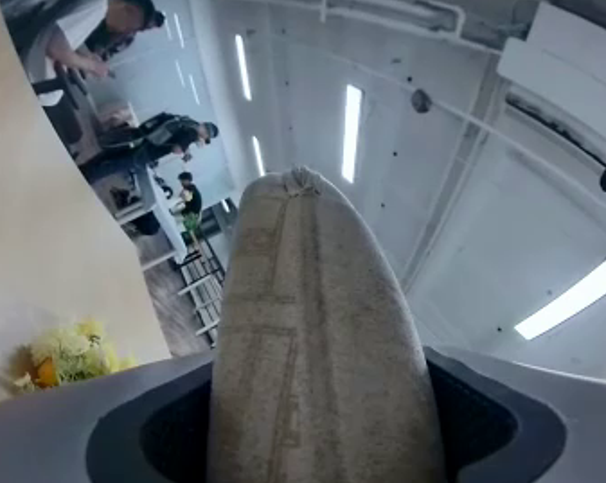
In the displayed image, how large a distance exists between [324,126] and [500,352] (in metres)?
4.40

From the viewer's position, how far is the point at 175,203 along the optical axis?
9.730 ft

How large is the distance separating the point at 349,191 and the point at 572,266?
349.2 cm

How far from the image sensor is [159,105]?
14.721 feet

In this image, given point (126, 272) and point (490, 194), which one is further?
point (490, 194)

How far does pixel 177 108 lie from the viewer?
15.514 ft

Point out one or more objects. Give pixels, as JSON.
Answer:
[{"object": "case", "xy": [328, 426]}]

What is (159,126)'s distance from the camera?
2.42 meters

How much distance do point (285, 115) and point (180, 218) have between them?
3.36 metres

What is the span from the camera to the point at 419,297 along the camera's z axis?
4.18 m

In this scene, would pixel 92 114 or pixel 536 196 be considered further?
pixel 92 114

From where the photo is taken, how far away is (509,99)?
1305 mm

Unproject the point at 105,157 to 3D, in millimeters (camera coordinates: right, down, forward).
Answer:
(-1952, -780, 2298)

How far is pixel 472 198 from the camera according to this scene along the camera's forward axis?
255.4cm

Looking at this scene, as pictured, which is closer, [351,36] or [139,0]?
[139,0]

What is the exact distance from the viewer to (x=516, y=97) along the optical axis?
126.1 centimetres

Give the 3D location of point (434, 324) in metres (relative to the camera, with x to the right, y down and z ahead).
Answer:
(2.140, 1.411, 4.125)

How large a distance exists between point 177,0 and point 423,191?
505.8 cm
